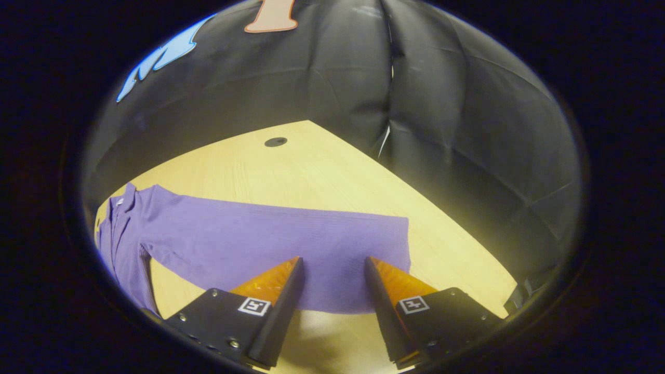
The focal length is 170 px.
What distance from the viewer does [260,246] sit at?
14.3cm

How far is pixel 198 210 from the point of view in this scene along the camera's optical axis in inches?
6.95

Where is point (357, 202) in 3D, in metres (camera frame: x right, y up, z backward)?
(0.029, -0.016, -0.196)

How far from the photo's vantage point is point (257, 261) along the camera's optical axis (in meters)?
0.131

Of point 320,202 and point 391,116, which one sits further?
point 391,116

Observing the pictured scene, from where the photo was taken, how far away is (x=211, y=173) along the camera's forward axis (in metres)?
0.255

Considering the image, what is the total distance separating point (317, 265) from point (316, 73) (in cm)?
54.4

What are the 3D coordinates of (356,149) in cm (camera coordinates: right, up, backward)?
(4.5, 9.0, -30.9)

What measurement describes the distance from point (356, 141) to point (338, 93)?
20.0 centimetres

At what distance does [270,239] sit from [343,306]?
0.099m

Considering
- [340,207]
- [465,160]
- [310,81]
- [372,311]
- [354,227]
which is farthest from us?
[310,81]

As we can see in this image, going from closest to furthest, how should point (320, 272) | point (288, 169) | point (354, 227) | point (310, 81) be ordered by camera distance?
point (320, 272) → point (354, 227) → point (288, 169) → point (310, 81)

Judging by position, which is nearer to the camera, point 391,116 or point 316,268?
point 316,268

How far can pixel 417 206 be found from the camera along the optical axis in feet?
0.616

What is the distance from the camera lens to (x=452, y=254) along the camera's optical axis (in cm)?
12.9

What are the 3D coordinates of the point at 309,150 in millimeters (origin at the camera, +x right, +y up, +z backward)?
(-45, 88, -309)

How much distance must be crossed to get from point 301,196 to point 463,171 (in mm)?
428

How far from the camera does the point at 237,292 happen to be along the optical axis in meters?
0.069

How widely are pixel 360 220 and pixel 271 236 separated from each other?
0.093 meters

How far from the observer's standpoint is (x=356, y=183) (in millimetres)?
226

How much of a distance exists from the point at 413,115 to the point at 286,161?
1.285ft

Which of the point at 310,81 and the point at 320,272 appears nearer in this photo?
the point at 320,272

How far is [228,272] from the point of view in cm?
11.6
